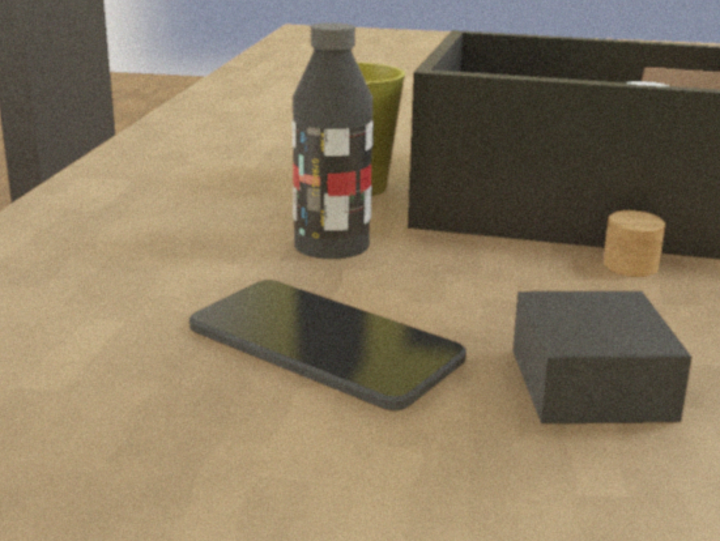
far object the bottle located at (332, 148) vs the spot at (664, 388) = bottle located at (332, 148)
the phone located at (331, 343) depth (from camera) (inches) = 20.0
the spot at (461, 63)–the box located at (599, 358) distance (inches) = 17.7
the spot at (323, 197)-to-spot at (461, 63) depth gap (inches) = 8.0
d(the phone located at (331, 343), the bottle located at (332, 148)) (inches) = 6.1
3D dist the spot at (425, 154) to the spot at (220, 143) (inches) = 11.8
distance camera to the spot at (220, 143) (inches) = 35.3
